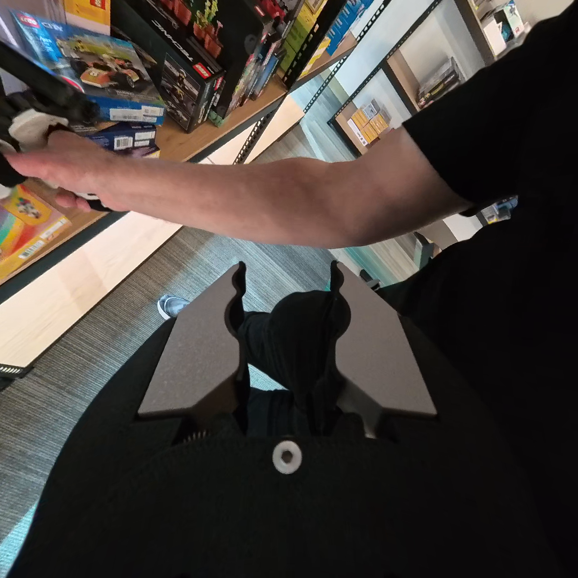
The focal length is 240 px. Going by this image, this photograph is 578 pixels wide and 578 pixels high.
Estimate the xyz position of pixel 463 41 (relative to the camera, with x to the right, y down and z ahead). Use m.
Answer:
(1.541, -2.184, 2.141)

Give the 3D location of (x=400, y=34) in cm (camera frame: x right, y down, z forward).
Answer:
(102.9, -235.1, 223.7)

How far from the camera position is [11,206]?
0.35 metres

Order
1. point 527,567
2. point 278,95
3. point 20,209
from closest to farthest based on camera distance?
point 527,567 → point 20,209 → point 278,95

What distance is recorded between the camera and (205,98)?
559 mm

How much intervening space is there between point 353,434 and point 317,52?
132.4 centimetres

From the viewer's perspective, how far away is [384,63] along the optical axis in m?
2.01

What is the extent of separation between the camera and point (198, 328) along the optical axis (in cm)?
8.6

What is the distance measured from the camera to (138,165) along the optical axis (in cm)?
27.0

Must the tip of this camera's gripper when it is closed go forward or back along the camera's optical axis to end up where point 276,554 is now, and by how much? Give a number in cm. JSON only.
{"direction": "back", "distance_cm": 11.4}

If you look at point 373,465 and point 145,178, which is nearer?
point 373,465

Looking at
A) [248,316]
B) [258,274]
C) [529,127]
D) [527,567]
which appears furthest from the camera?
[258,274]

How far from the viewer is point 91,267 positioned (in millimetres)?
832

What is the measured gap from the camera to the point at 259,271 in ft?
4.78

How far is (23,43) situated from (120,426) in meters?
0.58

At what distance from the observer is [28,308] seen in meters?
0.71

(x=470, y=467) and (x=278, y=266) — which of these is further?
(x=278, y=266)

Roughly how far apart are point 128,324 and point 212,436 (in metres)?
1.17

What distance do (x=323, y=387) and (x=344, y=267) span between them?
0.21 m

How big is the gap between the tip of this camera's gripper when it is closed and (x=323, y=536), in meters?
0.12

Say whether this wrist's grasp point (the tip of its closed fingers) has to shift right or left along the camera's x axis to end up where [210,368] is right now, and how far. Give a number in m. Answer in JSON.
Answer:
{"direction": "left", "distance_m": 0.023}

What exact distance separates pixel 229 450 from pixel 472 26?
2816 mm

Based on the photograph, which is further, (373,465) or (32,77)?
(32,77)

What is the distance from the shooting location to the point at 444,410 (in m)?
0.06

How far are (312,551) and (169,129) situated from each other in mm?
759

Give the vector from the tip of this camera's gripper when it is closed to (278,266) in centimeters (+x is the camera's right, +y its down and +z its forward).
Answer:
(-6.9, -12.8, 140.1)

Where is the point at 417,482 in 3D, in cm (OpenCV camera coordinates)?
(2.4, 3.6, 4.6)
